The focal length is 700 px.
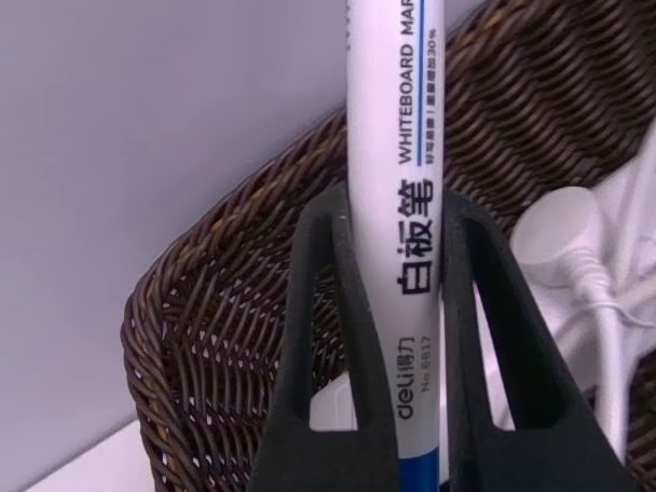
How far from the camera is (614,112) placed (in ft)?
0.91

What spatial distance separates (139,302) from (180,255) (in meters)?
0.02

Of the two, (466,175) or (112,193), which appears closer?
(112,193)

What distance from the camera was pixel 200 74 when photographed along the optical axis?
0.22 metres

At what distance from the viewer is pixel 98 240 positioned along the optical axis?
0.27 m

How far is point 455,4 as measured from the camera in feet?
0.78

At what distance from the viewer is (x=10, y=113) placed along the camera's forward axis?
212mm

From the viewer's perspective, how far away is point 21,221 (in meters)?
0.25

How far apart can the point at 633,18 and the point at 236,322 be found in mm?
190

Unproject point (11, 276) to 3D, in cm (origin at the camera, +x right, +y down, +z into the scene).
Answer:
(-12.1, 1.2, 26.8)

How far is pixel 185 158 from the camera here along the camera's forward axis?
0.823 feet

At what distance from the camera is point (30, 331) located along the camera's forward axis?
0.978 ft

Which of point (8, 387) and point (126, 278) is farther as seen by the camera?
point (8, 387)

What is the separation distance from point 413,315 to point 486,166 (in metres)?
0.17

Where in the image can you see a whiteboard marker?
[396, 174]

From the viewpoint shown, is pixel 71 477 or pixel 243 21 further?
pixel 71 477

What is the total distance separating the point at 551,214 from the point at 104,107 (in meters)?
0.15

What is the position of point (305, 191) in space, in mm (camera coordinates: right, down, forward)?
(-8, -20, 258)
